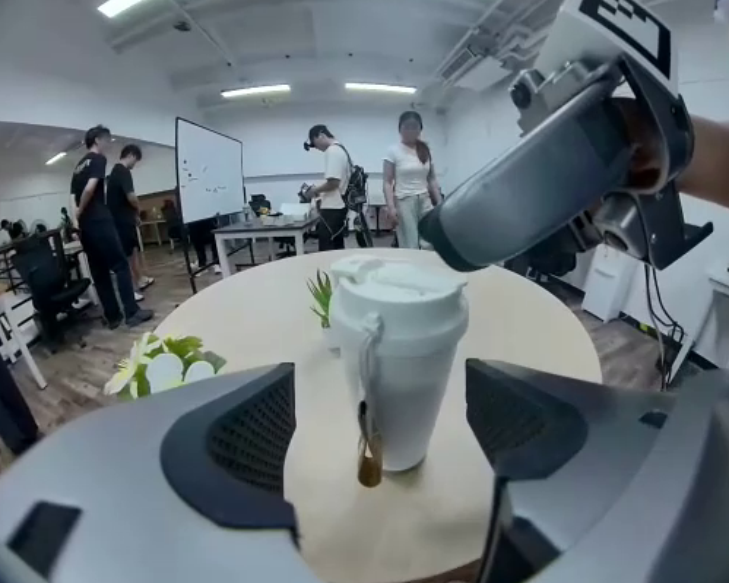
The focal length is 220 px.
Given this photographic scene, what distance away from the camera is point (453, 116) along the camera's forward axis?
365.1 cm

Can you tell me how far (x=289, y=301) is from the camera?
54.5 centimetres

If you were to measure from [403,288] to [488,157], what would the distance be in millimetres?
4296

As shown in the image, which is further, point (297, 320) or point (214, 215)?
point (214, 215)

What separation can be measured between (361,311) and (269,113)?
535.7 centimetres

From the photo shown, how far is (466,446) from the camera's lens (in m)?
0.21

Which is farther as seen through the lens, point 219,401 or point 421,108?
point 421,108

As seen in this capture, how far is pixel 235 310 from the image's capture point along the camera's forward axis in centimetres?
49.9

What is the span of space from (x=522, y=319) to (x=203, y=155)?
2.48 m

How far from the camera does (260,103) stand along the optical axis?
3357 millimetres

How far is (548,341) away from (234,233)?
1940 millimetres

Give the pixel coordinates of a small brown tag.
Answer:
(368, 463)

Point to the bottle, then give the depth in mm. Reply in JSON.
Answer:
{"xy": [398, 379], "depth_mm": 118}

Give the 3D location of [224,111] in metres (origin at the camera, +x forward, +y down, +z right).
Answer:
(3.321, -3.630, -3.083)

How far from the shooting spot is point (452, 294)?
0.356 ft

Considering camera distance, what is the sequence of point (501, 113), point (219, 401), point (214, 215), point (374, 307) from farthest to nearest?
point (501, 113) > point (214, 215) > point (374, 307) > point (219, 401)

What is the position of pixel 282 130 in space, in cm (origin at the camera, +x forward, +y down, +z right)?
(371.5, -325.2, -177.6)

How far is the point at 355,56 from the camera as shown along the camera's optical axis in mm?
2347

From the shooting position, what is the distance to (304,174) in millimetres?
4192
